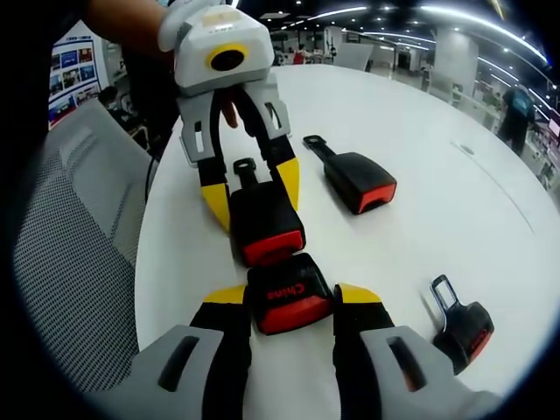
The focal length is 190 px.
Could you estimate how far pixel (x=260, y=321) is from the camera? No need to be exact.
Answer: 10 centimetres
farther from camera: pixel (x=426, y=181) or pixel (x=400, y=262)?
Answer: Pixel (x=426, y=181)
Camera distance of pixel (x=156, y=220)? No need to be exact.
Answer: 19 centimetres
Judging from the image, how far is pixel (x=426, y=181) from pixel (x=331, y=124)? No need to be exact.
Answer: 21 centimetres
